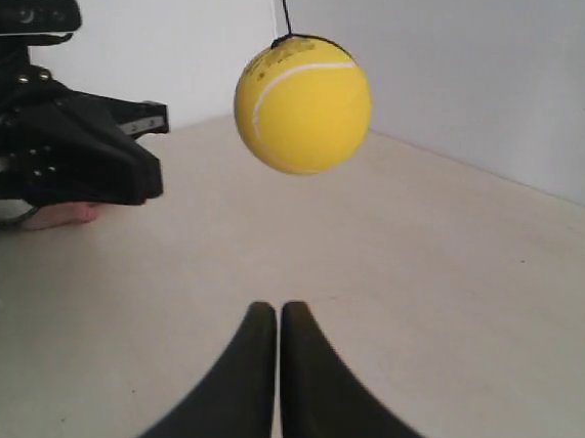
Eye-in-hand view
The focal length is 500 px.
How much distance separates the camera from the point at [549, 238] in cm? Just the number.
54.2
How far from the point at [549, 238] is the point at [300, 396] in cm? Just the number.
53.6
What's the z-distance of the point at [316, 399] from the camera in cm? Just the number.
7.7
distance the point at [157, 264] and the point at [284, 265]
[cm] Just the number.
14.5
